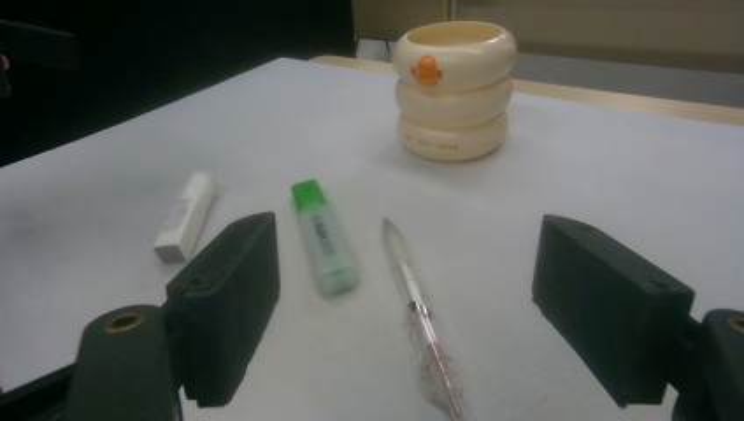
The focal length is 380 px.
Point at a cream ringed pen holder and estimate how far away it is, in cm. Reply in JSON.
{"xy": [453, 57], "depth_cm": 28.3}
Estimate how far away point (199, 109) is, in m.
0.51
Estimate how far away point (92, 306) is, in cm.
25.0
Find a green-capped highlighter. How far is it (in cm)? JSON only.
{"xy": [327, 242], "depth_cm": 25.1}
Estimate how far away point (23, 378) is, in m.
0.21
